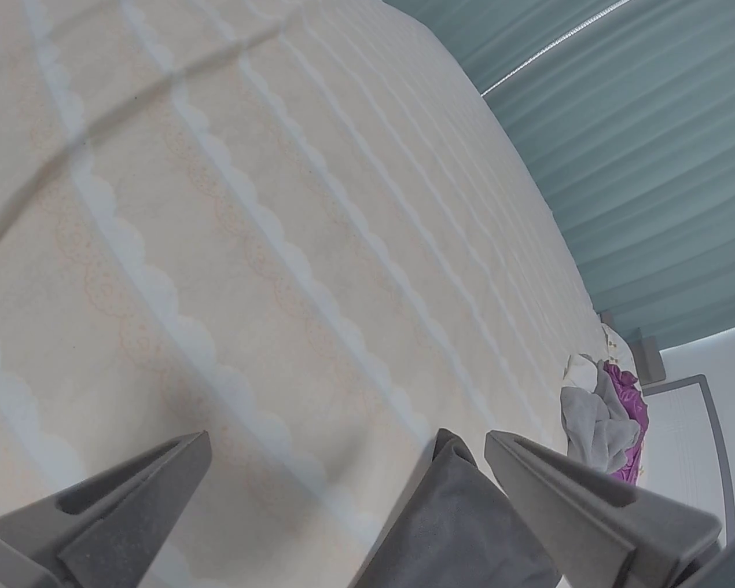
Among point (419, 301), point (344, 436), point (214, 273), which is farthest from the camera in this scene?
point (419, 301)

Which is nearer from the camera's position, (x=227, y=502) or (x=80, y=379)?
(x=80, y=379)

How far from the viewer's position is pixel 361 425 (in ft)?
0.56

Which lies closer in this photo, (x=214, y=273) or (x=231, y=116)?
(x=214, y=273)

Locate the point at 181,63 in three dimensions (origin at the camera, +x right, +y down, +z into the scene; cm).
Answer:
(-12.8, -16.3, 15.4)

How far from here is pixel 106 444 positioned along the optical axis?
83mm

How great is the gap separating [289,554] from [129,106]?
0.26m

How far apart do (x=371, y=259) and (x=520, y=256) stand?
1.271ft

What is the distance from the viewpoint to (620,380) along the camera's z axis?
1.689ft

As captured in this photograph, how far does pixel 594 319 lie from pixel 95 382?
55.15 inches

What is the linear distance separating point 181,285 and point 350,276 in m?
0.11

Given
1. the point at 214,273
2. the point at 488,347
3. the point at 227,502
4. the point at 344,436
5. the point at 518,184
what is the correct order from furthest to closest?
the point at 518,184 > the point at 488,347 > the point at 344,436 > the point at 214,273 > the point at 227,502

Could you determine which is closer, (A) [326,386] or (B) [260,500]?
(B) [260,500]

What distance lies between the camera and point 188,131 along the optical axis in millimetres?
151

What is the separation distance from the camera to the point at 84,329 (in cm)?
9.1

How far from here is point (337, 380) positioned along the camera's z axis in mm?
171

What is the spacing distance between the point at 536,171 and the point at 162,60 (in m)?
1.55

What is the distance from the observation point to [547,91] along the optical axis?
1.08 meters

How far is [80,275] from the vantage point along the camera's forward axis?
0.10 m

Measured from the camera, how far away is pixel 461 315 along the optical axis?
0.950 ft

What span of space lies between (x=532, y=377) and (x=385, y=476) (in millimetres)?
297

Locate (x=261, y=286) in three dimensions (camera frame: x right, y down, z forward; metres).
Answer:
(-0.058, -0.004, 0.157)

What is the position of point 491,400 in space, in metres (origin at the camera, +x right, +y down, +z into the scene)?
(0.124, 0.106, 0.280)
